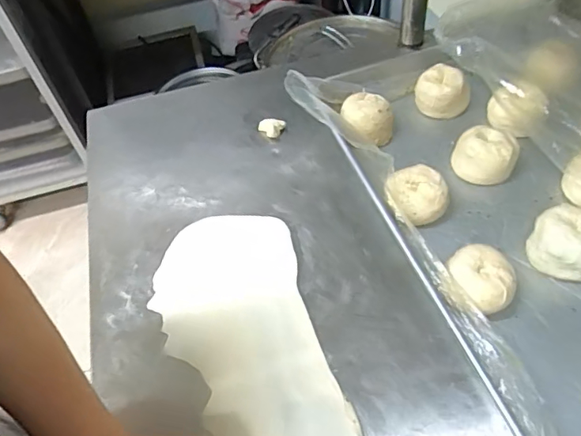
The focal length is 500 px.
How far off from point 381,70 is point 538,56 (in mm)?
210

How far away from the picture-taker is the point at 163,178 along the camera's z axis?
679 mm

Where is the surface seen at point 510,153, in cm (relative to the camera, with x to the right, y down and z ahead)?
(25.5, -7.4, 57.5)

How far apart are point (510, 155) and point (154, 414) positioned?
1.559ft

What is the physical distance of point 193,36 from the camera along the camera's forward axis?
6.395ft

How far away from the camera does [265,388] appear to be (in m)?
0.470

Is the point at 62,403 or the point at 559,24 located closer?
the point at 62,403

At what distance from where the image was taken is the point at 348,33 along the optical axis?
1495mm

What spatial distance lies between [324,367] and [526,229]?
272mm

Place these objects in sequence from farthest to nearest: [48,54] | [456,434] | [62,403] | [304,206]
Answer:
1. [48,54]
2. [304,206]
3. [456,434]
4. [62,403]

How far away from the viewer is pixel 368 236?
22.27 inches

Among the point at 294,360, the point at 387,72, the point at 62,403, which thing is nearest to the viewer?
the point at 62,403

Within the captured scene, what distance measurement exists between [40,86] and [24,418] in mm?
1307

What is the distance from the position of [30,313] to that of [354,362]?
290 millimetres

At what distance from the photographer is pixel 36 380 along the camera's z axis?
0.368m

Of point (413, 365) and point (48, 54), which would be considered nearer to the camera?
point (413, 365)

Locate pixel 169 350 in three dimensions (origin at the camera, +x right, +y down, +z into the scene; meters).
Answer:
(-0.124, 0.136, 0.507)

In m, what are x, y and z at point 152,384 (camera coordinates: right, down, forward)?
(-0.137, 0.166, 0.491)

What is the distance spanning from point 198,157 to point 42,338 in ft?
1.228

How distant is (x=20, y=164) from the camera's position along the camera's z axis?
5.333 feet

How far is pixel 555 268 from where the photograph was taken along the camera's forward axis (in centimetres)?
50.0

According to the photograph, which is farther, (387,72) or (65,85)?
(65,85)

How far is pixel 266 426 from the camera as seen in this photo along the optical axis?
1.478 ft
